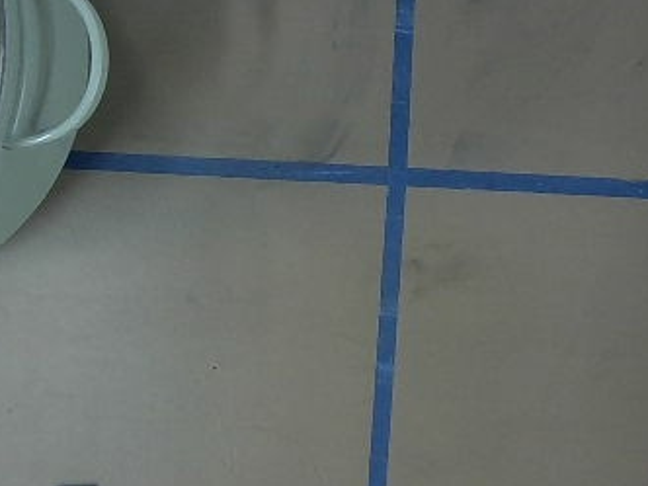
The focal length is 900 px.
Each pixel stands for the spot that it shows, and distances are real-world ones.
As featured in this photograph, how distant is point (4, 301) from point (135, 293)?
72mm

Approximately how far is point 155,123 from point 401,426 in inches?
8.28

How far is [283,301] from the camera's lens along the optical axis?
19.35 inches

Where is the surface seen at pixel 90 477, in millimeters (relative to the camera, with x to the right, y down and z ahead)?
(-129, 128, 509)

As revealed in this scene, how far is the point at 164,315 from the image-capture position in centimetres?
49.4

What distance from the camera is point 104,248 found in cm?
48.9

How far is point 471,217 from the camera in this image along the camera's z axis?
0.483 meters

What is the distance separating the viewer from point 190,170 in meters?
0.482

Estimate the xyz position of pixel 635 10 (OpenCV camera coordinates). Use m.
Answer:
(0.163, -0.121, 0.465)

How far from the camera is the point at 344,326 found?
1.617 feet

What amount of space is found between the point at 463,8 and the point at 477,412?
0.216m

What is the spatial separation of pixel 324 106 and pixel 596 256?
165 mm

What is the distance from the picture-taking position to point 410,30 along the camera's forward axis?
46.8 centimetres

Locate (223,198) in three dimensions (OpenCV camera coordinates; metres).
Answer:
(-0.054, -0.024, 0.484)

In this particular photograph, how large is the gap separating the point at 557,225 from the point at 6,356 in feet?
1.006

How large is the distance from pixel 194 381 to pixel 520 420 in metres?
0.177

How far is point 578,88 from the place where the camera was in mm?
471

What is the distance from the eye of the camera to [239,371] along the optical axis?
49.8 cm

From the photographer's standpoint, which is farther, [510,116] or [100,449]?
[100,449]
